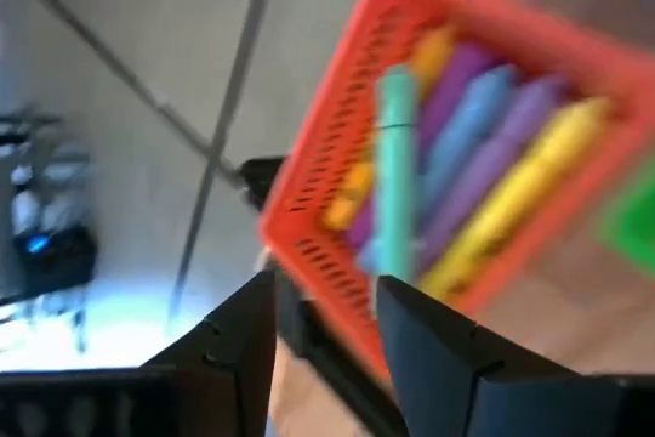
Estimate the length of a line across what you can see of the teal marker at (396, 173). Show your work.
True span ≈ 2.1 cm
Edges: (373, 173), (418, 174)
Span in pixels = √((418 − 373)² + (174 − 173)²) = 45 px
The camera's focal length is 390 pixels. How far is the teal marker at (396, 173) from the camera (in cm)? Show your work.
Depth = focal length × true span ÷ span in pixels = 390 × 2.1 ÷ 45 = 18.2 cm
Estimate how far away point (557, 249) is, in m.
0.18
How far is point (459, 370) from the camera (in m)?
0.06
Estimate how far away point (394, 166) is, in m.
0.18
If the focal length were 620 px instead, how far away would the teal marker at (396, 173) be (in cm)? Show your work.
Depth = focal length × true span ÷ span in pixels = 620 × 2.1 ÷ 45 = 28.9 cm
